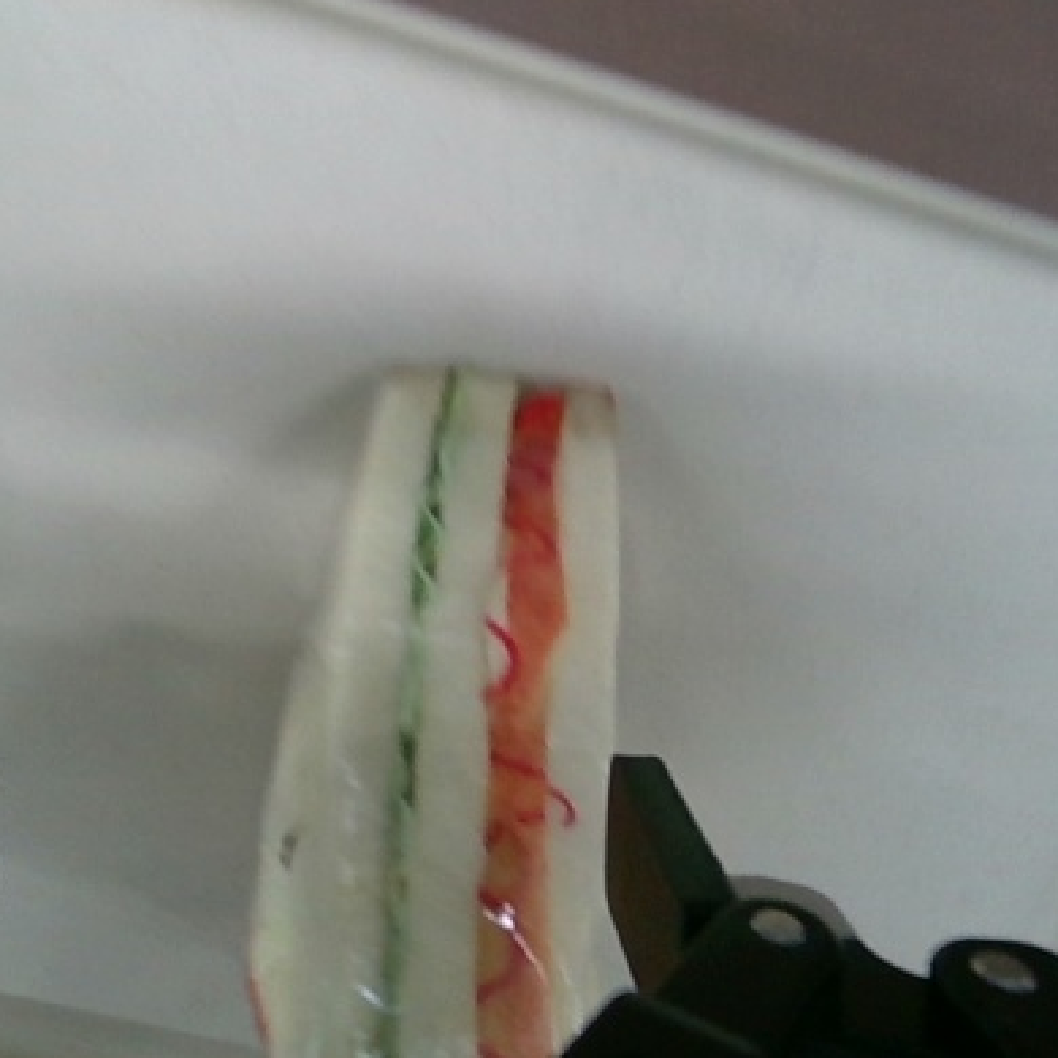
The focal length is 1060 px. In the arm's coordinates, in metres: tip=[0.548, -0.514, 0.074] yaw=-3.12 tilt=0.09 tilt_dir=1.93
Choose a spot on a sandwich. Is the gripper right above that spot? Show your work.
Sandwich: pixel (448, 720)
Going straight down, the gripper lands at: (311, 741)
Error right in the picture ≈ 0.023 m
Error up in the picture ≈ 0.004 m
Picture right, in the arm's axes = (cos(yaw), sin(yaw)) = (cos(-3.12), sin(-3.12)) = (-1.000, -0.022)
Picture up, in the arm's axes = (-sin(yaw), cos(yaw)) = (0.022, -1.000)
Move = error right × picture right + error up × picture up = 0.023 × (-1.000, -0.022) + 0.004 × (0.022, -1.000) = (-0.023, -0.005) m
New position = tip + move = (0.548, -0.514) + (-0.023, -0.005) = (0.525, -0.519) m
Length of the move = √((-0.023)² + (-0.005)²) = 0.024 m
Lined up (within 0.02 m)? 0.024 ≥ 0.02, so no
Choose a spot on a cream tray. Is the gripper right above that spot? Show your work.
Cream tray: pixel (1, 259)
Going straight down, the gripper lands at: (311, 741)
Error right in the picture ≈ -0.062 m
Error up in the picture ≈ 0.074 m
Picture right, in the arm's axes = (cos(yaw), sin(yaw)) = (cos(-3.12), sin(-3.12)) = (-1.000, -0.022)
Picture up, in the arm's axes = (-sin(yaw), cos(yaw)) = (0.022, -1.000)
Move = error right × picture right + error up × picture up = -0.062 × (-1.000, -0.022) + 0.074 × (0.022, -1.000) = (0.064, -0.073) m
New position = tip + move = (0.548, -0.514) + (0.064, -0.073) = (0.612, -0.587) m
Length of the move = √(0.064² + (-0.073)²) = 0.097 m
Lined up (within 0.02 m)? 0.097 ≥ 0.02, so no
